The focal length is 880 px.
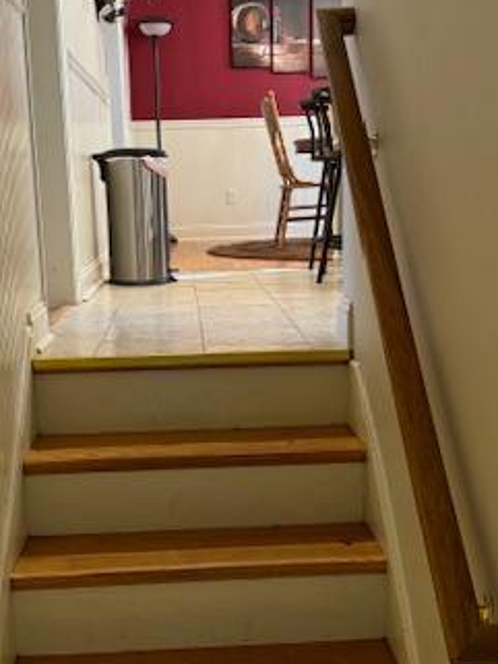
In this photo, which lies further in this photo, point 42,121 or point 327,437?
point 42,121

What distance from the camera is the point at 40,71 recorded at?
11.2 ft

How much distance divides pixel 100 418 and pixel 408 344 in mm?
1130

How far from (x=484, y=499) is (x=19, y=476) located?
1.22m

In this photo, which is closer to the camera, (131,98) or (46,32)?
(46,32)

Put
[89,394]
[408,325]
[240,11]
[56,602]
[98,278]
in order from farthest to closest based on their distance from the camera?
[240,11]
[98,278]
[89,394]
[56,602]
[408,325]

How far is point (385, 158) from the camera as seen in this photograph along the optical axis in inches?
74.5

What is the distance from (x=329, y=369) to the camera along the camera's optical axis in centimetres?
246

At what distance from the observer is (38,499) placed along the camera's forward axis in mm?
2198

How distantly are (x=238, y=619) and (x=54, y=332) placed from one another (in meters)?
1.33

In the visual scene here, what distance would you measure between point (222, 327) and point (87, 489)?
941 millimetres

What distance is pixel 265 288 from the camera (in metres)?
4.12

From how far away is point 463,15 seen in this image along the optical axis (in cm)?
135

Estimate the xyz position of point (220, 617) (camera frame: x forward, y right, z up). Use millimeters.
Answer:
(2026, -68, -662)

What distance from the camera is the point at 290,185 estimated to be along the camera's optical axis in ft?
19.1

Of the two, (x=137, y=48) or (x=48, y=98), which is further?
(x=137, y=48)

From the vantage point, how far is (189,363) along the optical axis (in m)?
2.44

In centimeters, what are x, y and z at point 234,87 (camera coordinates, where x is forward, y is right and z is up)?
(792, -13, 218)

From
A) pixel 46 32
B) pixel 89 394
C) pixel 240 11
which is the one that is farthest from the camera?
pixel 240 11

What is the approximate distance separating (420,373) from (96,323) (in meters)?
1.85

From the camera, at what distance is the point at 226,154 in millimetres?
7954

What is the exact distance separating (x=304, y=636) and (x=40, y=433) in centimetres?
90

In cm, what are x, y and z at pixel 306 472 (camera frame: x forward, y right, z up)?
(224, 15, -36)
